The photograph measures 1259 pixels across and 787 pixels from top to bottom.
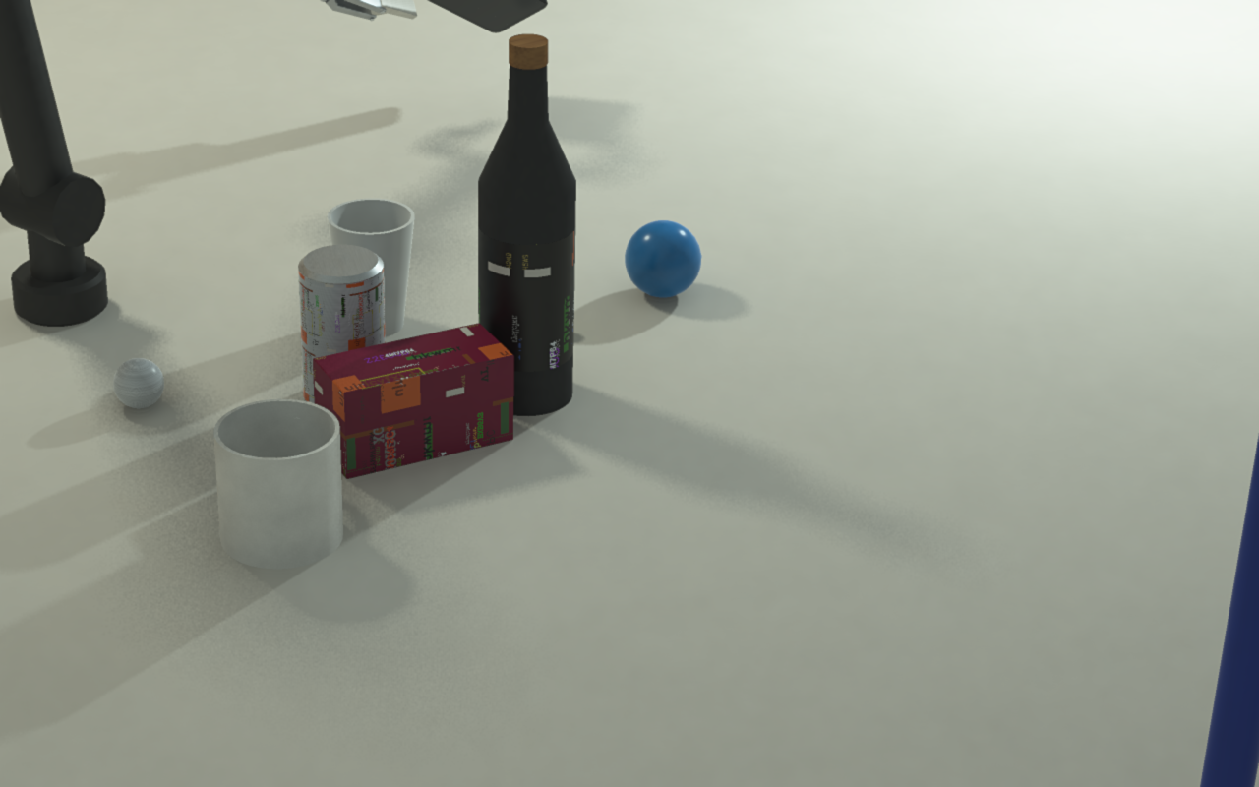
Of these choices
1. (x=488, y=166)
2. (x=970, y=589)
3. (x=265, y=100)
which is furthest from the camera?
(x=265, y=100)

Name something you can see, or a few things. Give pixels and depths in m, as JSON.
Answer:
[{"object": "can", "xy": [338, 304], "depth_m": 1.951}]

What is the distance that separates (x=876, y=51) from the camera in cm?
274.3

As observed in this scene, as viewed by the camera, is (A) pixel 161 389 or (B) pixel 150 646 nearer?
(B) pixel 150 646

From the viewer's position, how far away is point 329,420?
71.76 inches

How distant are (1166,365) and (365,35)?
103.3 centimetres

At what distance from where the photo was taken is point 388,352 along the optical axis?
1.937 metres

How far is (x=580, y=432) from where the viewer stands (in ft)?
6.526

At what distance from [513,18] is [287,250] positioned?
1.370 feet

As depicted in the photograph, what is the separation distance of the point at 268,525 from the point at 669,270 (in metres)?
0.514

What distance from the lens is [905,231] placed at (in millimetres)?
2336

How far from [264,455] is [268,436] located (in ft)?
0.053

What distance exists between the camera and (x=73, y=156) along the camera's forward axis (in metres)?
2.436

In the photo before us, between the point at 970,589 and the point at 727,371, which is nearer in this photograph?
the point at 970,589

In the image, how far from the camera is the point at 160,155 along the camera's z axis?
2444 millimetres

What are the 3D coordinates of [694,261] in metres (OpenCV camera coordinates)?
(0.056, -0.114, 2.174)

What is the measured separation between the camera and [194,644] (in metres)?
1.718

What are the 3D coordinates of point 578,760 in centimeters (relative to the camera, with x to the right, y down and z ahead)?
(-3.2, 23.4, 161.5)
